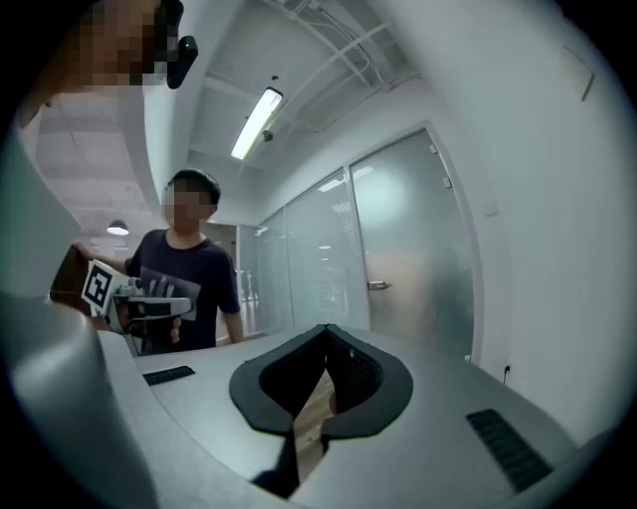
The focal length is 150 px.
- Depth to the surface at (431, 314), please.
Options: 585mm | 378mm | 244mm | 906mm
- 906mm
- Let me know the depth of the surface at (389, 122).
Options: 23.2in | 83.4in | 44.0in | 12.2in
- 44.0in
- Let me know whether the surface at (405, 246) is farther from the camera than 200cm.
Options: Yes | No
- No
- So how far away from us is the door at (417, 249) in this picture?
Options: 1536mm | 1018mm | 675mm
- 1018mm
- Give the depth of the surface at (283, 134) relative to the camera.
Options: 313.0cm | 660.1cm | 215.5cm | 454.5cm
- 215.5cm
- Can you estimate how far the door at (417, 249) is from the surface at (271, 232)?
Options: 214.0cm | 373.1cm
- 214.0cm
